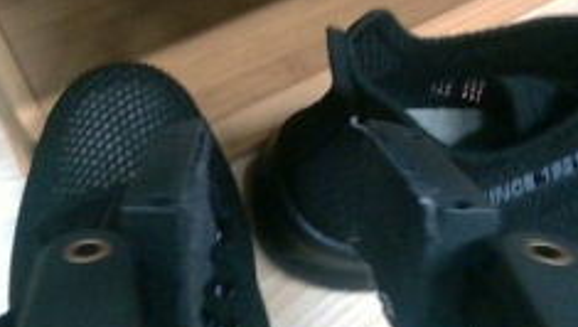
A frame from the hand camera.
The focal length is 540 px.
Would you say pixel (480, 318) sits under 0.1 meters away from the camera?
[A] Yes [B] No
A
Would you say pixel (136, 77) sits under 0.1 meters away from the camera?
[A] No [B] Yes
A
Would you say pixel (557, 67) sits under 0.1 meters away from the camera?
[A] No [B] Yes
A
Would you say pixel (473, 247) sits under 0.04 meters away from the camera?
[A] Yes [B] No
B
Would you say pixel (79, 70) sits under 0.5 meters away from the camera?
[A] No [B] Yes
B
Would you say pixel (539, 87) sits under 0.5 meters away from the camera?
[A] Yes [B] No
A
